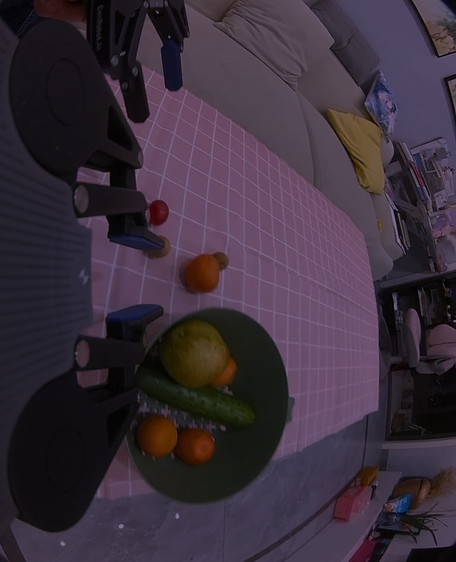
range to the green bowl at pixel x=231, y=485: 21 cm
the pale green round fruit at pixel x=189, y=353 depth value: 21 cm
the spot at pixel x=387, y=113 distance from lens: 103 cm
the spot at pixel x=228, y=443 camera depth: 27 cm
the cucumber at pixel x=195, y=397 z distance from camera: 25 cm
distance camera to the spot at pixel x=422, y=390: 256 cm
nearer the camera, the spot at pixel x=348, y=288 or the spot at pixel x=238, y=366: the spot at pixel x=238, y=366
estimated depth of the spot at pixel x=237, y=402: 28 cm
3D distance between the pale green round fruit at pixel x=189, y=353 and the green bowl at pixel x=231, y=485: 15 cm
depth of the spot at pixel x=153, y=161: 33 cm
